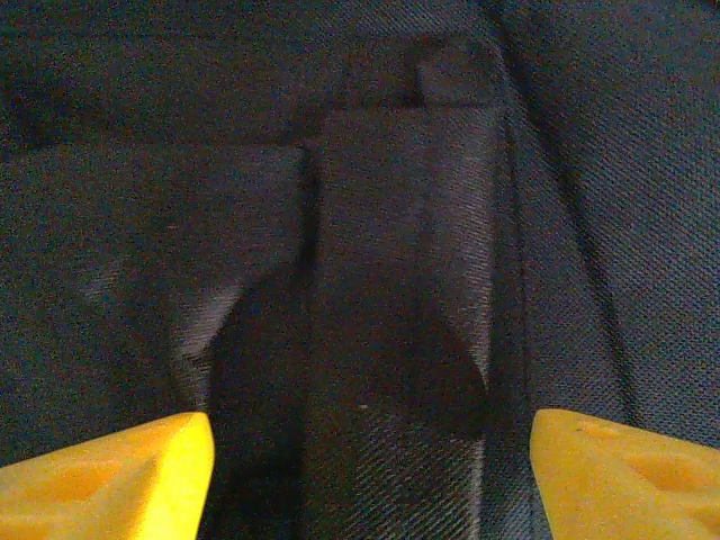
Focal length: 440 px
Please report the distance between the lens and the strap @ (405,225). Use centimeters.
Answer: 9.9 cm
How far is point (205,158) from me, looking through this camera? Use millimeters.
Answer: 112 mm
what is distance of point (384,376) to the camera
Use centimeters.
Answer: 9.3 cm
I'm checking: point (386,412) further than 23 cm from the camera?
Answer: no
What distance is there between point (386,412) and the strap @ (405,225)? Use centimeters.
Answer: 4.1 cm
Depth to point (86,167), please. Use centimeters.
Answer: 11.2 cm
